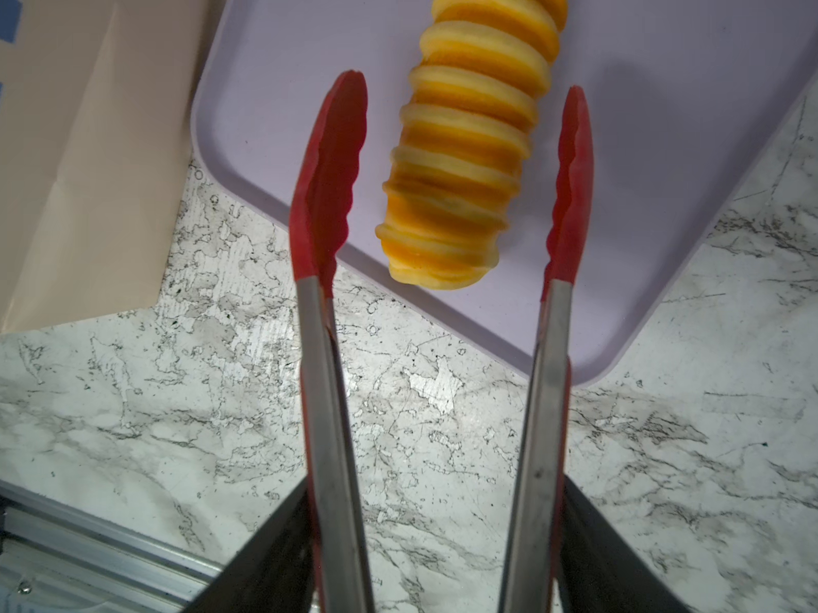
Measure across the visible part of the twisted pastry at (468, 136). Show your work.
Physical size ≈ 5.6 cm
Opposite edges: (400, 119), (530, 153)
Size in the image = √((530 - 400)² + (153 - 119)²) = 134 px
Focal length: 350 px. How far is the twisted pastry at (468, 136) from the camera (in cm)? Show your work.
Distance = focal length × physical size / size in the image = 350 × 5.6 / 134 = 14.6 cm
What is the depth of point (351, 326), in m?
0.218
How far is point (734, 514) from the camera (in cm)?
22.2
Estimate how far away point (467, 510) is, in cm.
23.6
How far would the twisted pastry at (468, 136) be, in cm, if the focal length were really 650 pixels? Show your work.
Distance = focal length × physical size / size in the image = 650 × 5.6 / 134 = 27.2 cm
